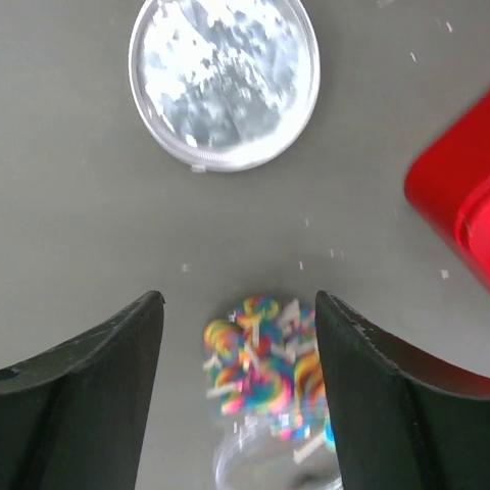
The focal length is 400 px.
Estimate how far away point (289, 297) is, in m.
0.264
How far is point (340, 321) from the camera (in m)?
0.119
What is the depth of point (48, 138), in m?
0.191
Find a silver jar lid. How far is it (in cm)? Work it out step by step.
Position in the image: (225, 70)
Edge pixels: (132, 85), (319, 85)
Apparent size = 319 - 132 = 187 px
Physical size ~ 8.9 cm
Depth = focal length * physical size / apparent size = 400 * 8.9 / 187 = 19.0 cm
